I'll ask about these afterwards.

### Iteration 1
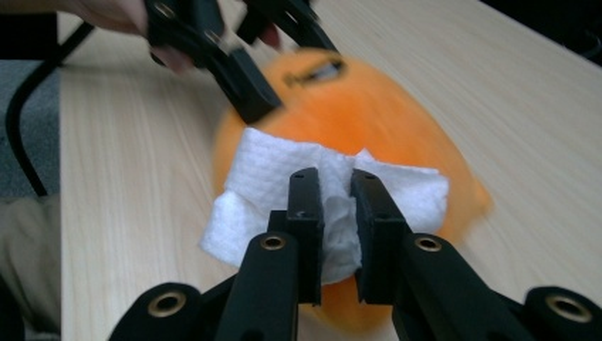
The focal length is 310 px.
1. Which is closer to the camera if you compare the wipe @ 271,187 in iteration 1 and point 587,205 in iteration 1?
wipe @ 271,187 in iteration 1

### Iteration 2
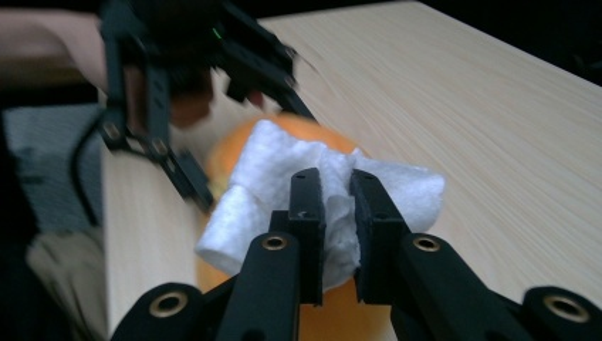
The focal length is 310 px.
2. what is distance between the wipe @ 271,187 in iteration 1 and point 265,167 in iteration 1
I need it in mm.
7
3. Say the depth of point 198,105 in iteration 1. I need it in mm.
263
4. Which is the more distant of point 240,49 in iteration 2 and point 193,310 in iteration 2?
point 240,49 in iteration 2
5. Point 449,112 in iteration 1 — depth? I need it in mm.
298
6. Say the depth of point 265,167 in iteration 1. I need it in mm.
96
